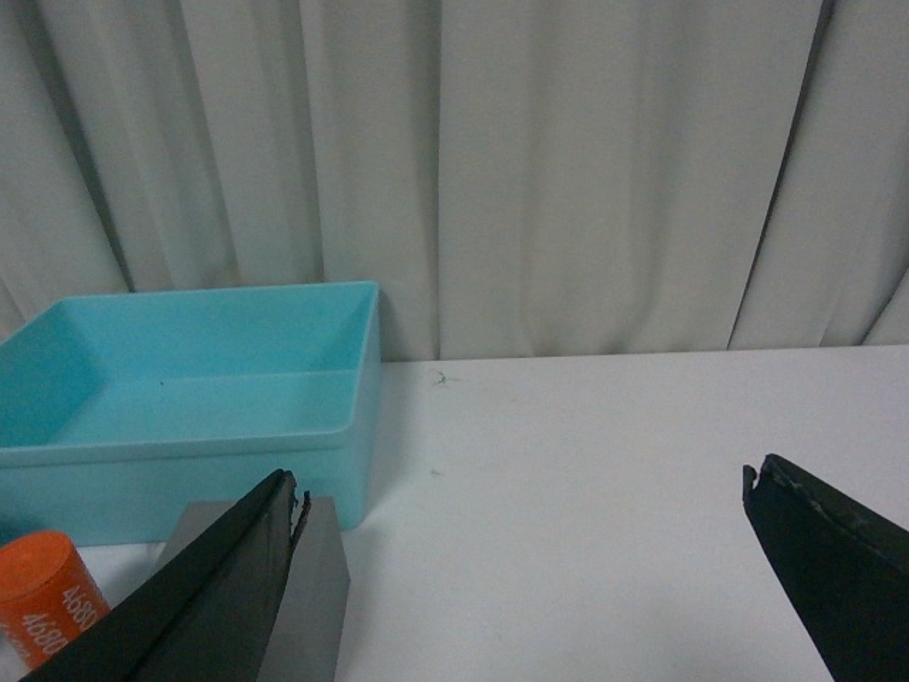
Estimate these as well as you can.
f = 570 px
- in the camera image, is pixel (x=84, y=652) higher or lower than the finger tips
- In the camera image, pixel (x=84, y=652) appears lower than the finger tips.
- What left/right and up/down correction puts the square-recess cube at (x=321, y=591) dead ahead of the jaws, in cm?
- I'd say 8.2 centimetres left and 20.1 centimetres down.
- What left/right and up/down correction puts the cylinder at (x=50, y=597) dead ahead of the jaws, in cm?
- I'd say 22.8 centimetres left and 20.0 centimetres down.
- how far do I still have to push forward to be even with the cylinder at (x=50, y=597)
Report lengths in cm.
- Something like 11.9 centimetres.
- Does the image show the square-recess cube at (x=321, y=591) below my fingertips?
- Yes.
